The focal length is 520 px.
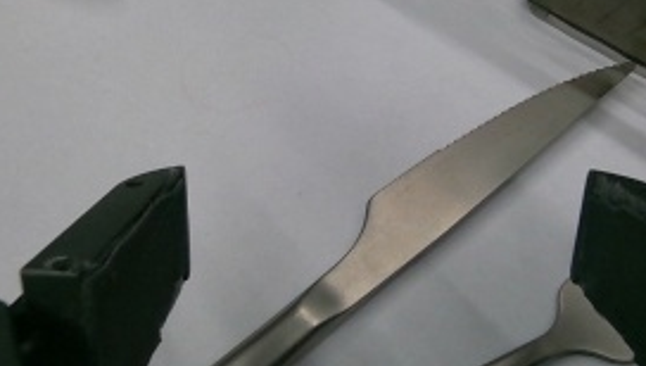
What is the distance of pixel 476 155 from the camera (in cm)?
14.4

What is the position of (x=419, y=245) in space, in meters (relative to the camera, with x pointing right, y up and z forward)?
(0.024, -0.016, 0.131)

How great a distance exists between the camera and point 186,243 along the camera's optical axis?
88 millimetres

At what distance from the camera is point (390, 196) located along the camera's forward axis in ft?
0.46

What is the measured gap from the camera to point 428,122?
0.16 metres

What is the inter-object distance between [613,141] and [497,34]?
0.06 metres

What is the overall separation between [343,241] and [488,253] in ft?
0.12

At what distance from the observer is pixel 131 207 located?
7.3 cm

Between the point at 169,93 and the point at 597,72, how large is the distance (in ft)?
0.45

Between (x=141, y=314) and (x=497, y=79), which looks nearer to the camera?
(x=141, y=314)

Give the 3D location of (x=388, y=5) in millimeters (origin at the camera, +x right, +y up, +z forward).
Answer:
(25, 67, 191)

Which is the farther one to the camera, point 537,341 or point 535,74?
point 535,74

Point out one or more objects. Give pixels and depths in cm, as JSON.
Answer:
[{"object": "fork", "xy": [585, 329], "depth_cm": 11.9}, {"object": "knife", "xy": [421, 212], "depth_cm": 13.6}]

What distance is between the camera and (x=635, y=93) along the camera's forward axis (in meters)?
0.16

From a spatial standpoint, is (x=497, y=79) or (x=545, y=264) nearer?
(x=545, y=264)

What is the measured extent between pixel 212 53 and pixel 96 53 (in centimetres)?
4.4

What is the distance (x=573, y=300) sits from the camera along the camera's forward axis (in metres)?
0.12

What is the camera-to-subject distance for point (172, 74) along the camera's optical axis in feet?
0.58
